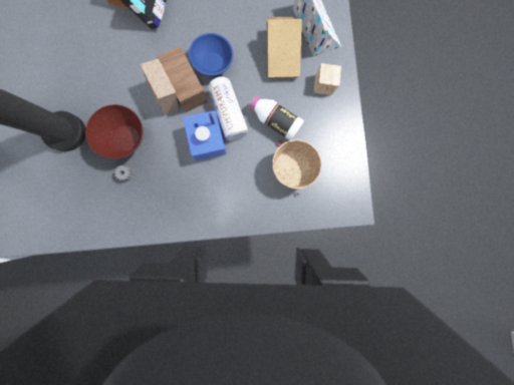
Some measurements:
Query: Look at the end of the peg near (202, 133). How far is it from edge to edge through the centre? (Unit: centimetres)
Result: about 2.9 centimetres
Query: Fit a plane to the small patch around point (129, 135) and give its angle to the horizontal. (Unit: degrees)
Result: about 0 degrees
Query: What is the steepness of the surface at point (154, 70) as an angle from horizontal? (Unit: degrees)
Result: about 11 degrees
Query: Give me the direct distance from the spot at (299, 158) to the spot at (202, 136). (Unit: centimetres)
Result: about 23.2 centimetres
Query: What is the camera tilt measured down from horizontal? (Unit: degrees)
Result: about 85 degrees
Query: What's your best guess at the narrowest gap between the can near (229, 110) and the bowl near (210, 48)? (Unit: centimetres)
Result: about 1.4 centimetres
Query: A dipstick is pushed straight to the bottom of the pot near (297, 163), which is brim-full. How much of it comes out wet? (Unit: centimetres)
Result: about 5.6 centimetres
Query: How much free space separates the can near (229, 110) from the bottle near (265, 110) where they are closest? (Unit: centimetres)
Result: about 2.3 centimetres
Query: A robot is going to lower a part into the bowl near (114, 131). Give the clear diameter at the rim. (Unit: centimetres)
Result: about 11.5 centimetres
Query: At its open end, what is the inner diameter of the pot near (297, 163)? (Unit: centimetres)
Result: about 10.3 centimetres
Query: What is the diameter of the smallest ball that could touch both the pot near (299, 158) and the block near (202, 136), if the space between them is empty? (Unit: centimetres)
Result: about 10.8 centimetres
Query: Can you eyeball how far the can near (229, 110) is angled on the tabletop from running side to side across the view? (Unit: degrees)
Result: about 70 degrees
